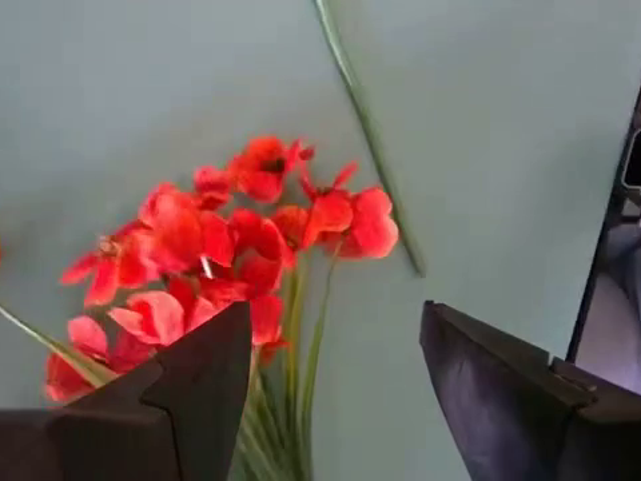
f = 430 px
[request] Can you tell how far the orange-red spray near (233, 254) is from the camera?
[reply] 12.5 cm.
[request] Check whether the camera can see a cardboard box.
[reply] No.
